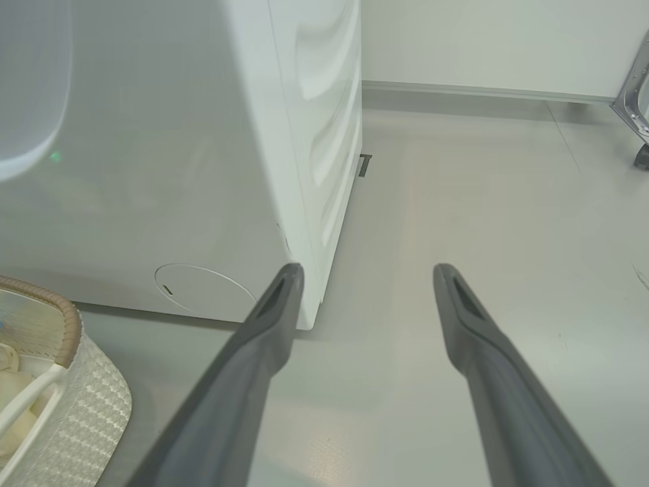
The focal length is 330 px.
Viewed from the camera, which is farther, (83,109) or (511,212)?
(511,212)

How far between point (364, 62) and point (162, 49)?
664 millimetres

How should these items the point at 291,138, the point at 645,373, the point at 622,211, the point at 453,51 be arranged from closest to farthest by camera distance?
1. the point at 291,138
2. the point at 645,373
3. the point at 622,211
4. the point at 453,51

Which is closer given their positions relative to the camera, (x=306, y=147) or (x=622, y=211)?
(x=306, y=147)

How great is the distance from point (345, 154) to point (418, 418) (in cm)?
38.4

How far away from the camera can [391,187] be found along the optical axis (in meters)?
0.627

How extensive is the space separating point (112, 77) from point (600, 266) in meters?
0.601

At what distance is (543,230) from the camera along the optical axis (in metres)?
0.514

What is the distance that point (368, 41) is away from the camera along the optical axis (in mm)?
730

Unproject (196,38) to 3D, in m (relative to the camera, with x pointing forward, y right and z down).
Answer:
(0.186, -0.067, -0.108)

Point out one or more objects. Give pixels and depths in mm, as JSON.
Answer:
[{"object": "washing machine", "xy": [159, 170], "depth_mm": 254}]

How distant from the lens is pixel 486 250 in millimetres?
493

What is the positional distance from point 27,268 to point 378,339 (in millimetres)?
408

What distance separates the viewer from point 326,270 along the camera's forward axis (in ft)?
1.490

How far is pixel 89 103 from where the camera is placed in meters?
0.226

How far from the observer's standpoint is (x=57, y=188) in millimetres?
287

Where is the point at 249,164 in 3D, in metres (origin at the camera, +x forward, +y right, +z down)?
(0.236, -0.051, -0.054)

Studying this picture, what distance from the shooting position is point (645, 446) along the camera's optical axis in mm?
283
